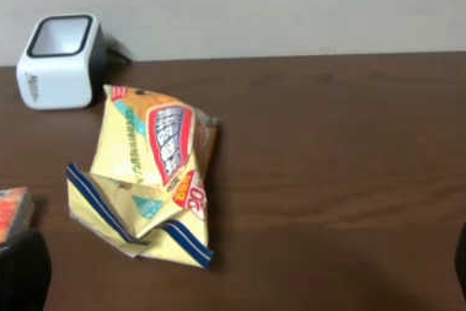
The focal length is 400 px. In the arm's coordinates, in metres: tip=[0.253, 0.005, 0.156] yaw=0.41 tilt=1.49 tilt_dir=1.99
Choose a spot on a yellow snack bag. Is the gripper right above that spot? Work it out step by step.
Yellow snack bag: at (139, 198)
Going straight down, the gripper lands: below the picture
Gap right in the picture ≈ -0.085 m
Gap up in the picture ≈ 0.156 m
Picture right, in the arm's axes = (cos(yaw), sin(yaw)) = (cos(0.41), sin(0.41)) = (0.917, 0.399)
Picture up, in the arm's axes = (-sin(yaw), cos(yaw)) = (-0.399, 0.917)
Move = gap right × picture right + gap up × picture up = -0.085 × (0.917, 0.399) + 0.156 × (-0.399, 0.917) = (-0.140, 0.109) m
New position = tip + move = (0.253, 0.005) + (-0.140, 0.109) = (0.113, 0.114) m
Distance to move = √((-0.140)² + 0.109²) = 0.177 m
Lined up (within 0.02 m)? 0.177 ≥ 0.02, so no
